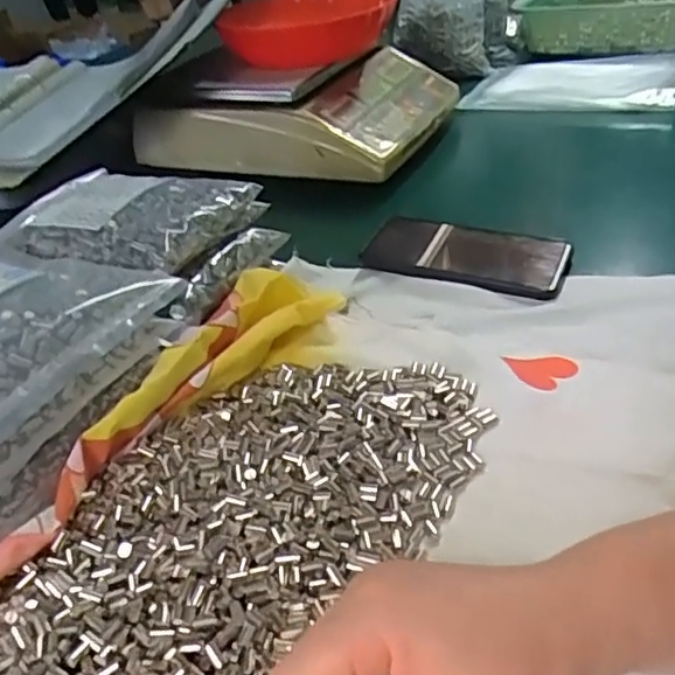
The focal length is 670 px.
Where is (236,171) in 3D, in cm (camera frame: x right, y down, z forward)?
(-11.5, -18.9, 76.6)

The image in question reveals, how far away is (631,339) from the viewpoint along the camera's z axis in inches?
17.78

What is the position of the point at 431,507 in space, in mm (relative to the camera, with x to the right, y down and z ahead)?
(50, 91, 360)

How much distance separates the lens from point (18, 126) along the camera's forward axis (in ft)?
2.950

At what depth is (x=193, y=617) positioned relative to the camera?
30.6 cm

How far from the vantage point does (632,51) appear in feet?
3.085

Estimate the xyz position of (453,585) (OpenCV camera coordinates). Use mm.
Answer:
(38, 82, 222)

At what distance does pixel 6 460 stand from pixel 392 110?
569mm

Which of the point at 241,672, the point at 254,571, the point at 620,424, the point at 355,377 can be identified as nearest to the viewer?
the point at 241,672

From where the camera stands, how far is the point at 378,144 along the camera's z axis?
2.335 feet

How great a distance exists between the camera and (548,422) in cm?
40.4

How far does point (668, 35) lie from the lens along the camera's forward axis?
2.986 ft

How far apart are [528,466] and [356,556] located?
0.362 ft

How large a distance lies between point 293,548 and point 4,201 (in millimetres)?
646

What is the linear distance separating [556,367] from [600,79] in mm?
573

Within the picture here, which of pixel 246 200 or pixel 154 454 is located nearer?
pixel 154 454

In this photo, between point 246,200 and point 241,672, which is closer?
point 241,672

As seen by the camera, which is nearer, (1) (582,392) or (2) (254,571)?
(2) (254,571)

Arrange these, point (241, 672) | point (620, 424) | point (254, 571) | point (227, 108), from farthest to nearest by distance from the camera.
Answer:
1. point (227, 108)
2. point (620, 424)
3. point (254, 571)
4. point (241, 672)

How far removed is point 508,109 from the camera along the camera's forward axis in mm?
878

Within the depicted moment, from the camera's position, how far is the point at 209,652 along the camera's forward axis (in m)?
0.292

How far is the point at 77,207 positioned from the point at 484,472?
0.350 m

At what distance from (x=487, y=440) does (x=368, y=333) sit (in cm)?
13.8
